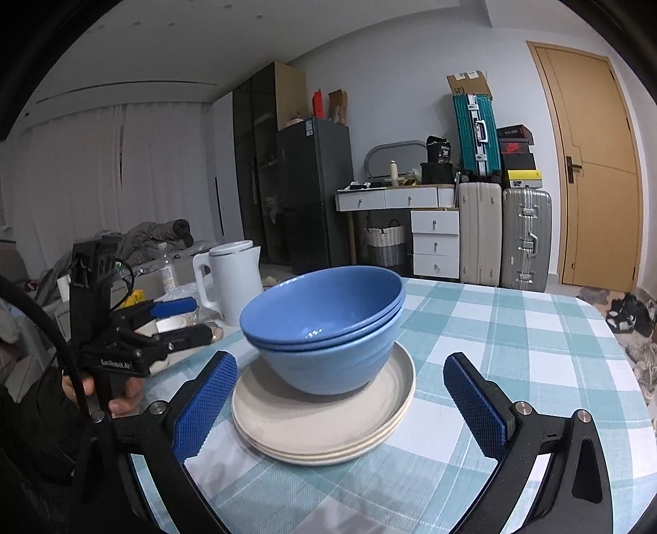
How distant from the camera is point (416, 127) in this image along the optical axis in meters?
2.082

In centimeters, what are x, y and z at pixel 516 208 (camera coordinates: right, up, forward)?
(122.7, 52.3, 139.2)

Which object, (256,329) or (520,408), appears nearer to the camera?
(520,408)

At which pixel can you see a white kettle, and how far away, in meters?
(232,277), 0.706 meters

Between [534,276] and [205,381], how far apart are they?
2.002 m

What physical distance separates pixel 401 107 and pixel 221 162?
8.624ft

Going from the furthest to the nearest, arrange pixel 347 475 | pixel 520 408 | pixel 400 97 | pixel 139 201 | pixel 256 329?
1. pixel 139 201
2. pixel 400 97
3. pixel 256 329
4. pixel 347 475
5. pixel 520 408

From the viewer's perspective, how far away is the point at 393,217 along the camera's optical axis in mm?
2349

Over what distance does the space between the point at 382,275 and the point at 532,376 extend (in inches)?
10.76

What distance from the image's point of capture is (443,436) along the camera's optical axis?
0.736 ft

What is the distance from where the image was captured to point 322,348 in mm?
201

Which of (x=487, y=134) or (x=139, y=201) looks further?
(x=139, y=201)

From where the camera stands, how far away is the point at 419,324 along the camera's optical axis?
1.532 ft

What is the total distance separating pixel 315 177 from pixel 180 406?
2.435 m

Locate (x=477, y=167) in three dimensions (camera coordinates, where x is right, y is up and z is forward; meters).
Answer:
(1.008, 0.850, 1.522)

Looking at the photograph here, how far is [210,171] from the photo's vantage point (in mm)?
3306

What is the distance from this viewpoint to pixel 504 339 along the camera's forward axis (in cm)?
36.9

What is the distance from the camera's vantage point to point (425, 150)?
2.051 m
